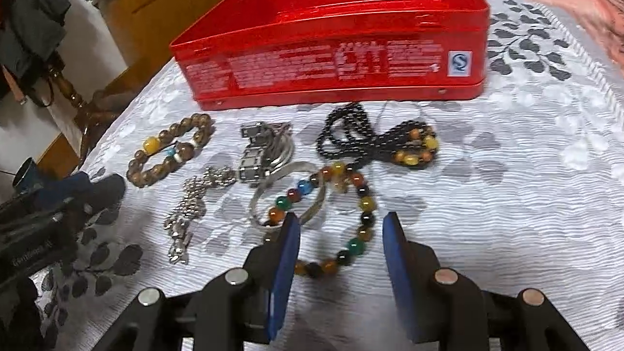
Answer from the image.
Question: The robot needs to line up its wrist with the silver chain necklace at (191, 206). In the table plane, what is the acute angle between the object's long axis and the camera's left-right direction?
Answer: 66°.

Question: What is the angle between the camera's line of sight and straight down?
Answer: 41°.

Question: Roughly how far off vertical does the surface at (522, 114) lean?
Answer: 90°.

